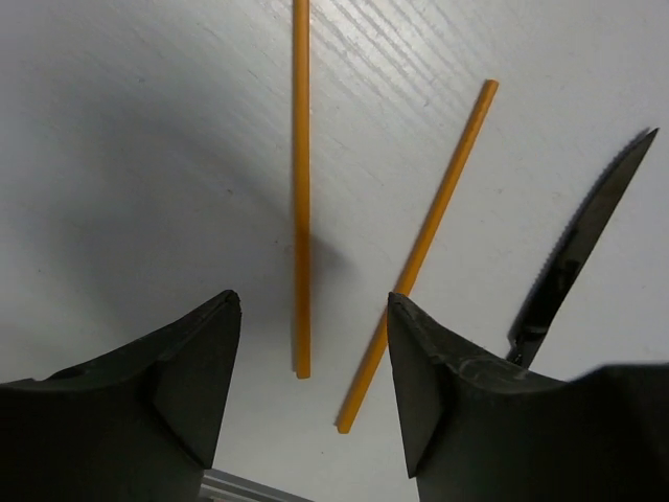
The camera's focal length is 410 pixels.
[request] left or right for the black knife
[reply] Right
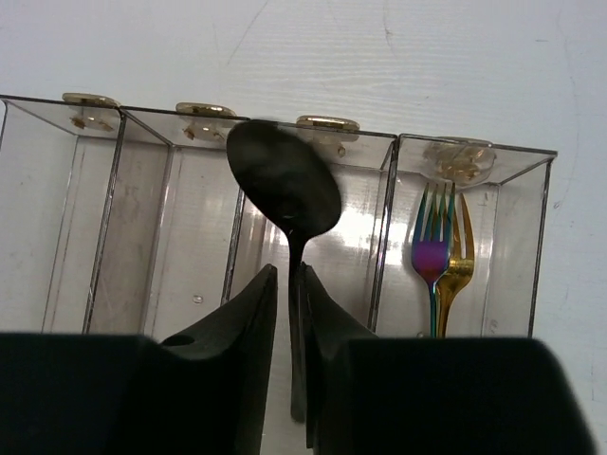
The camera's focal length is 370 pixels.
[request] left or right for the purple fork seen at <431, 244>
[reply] Right
